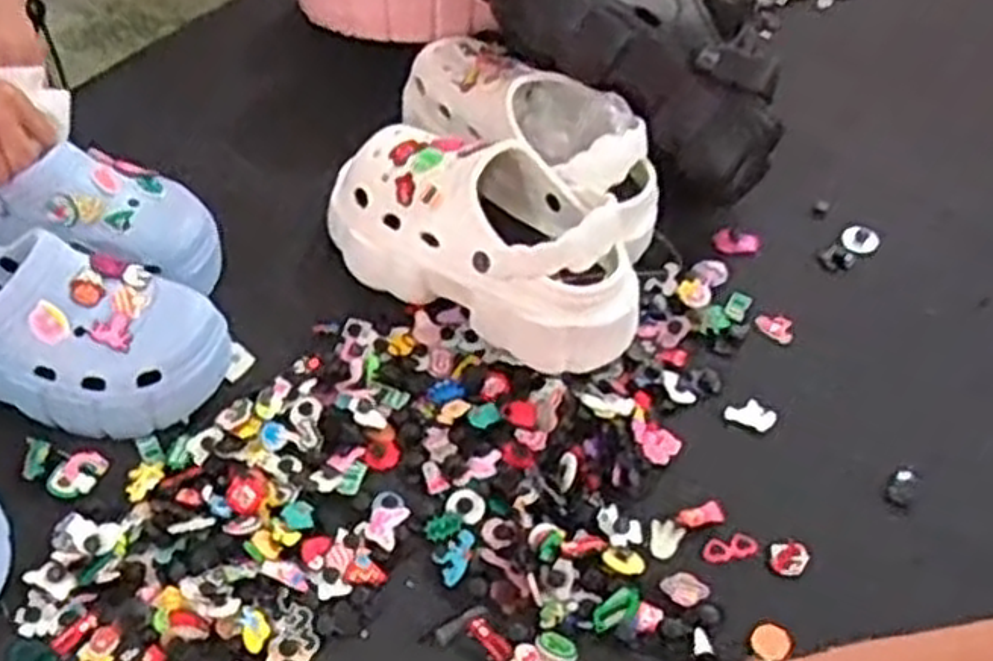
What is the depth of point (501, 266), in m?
0.714
